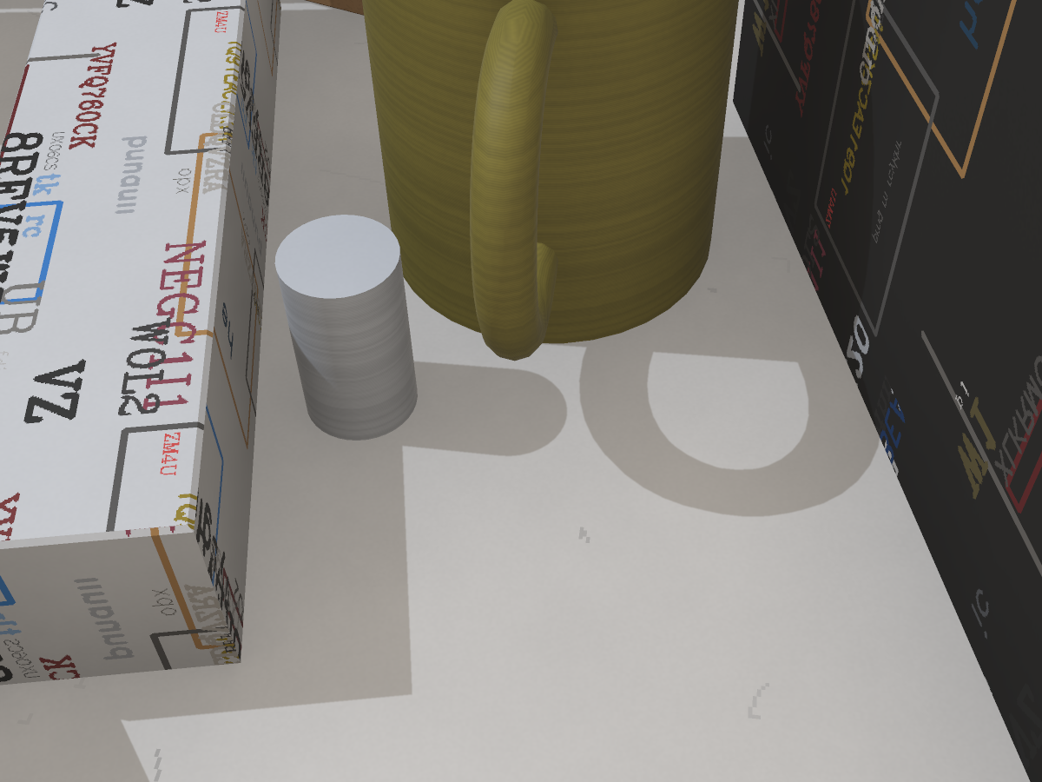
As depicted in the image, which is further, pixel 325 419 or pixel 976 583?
pixel 325 419

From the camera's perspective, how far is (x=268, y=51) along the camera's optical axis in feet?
0.991

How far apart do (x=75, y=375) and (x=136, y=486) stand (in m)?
0.026

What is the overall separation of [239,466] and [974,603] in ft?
0.400

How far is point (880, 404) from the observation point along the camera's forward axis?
9.08 inches

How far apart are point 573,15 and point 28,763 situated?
142 millimetres

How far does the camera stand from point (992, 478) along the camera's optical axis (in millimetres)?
188

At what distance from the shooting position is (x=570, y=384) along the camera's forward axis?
9.62 inches

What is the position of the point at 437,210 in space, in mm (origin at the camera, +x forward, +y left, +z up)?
(236, 15, 33)

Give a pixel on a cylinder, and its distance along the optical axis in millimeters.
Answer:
(349, 325), 214 millimeters

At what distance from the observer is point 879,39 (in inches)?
8.29

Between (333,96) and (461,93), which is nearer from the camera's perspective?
(461,93)

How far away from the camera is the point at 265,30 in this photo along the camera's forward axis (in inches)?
11.77

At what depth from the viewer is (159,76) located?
0.252 m

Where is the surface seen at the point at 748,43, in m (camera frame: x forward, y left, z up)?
(0.284, -0.051, 0.077)

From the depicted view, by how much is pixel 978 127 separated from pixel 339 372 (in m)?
0.110

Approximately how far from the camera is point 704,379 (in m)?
0.244

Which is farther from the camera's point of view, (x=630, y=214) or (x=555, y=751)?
(x=630, y=214)
